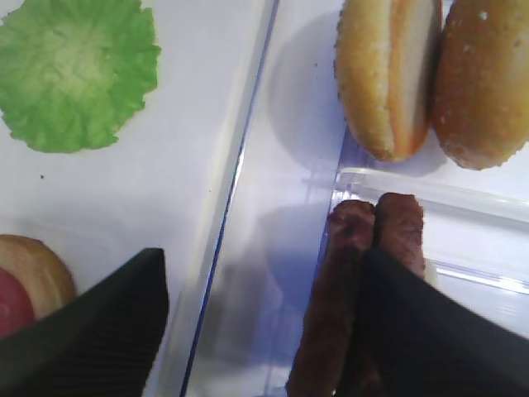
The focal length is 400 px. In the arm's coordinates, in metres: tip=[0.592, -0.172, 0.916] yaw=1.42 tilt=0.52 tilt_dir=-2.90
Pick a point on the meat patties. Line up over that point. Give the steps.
Meat patties: pixel (350, 290)
Where the gripper would land: (304, 249)
Offset right in the image ≈ 0.025 m
Offset up in the image ≈ -0.006 m
Image right, in the arm's axes = (cos(yaw), sin(yaw)) = (cos(1.42), sin(1.42)) = (0.150, 0.989)
Image up, in the arm's axes = (-sin(yaw), cos(yaw)) = (-0.989, 0.150)
Move = offset right · image right + offset up · image up = 0.025 · (0.150, 0.989) + (-0.006) · (-0.989, 0.150) = (0.010, 0.024) m
Goal = tip + move = (0.592, -0.172) + (0.010, 0.024) = (0.602, -0.148) m
Distance to move = √(0.010² + 0.024²) = 0.026 m
Lined up before the move (within 0.02 m)? 0.026 ≥ 0.02, so no
